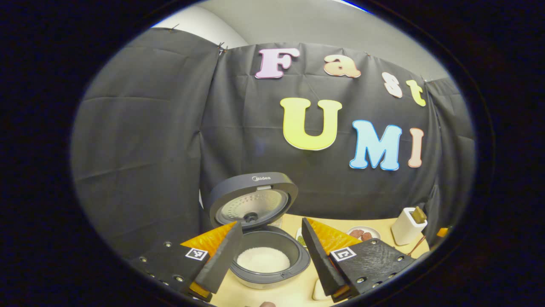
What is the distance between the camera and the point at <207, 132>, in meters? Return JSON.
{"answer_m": 0.862}
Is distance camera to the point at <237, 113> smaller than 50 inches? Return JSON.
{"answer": true}
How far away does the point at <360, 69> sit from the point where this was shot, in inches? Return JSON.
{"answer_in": 22.8}
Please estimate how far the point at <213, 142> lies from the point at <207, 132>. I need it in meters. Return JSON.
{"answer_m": 0.095}
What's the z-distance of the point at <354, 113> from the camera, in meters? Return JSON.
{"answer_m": 0.673}
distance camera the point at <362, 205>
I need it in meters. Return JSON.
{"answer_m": 0.702}
